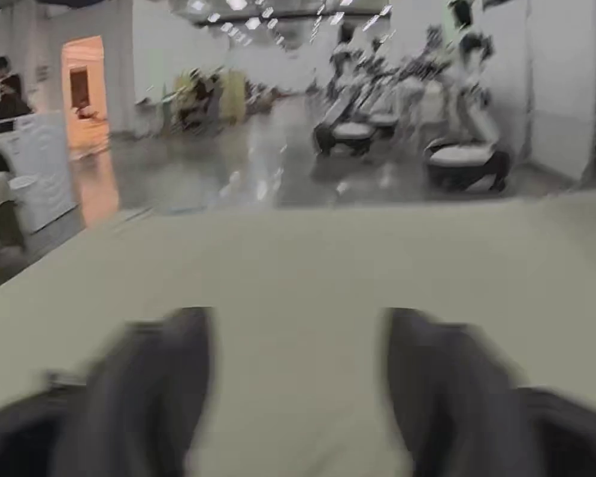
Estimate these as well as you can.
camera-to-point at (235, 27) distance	6.7 m.
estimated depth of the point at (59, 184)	2.3 m.
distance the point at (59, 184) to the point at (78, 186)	1.2 m.
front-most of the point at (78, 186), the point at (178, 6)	The point at (78, 186).
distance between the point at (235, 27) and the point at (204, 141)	3.3 m.
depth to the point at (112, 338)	0.5 m.
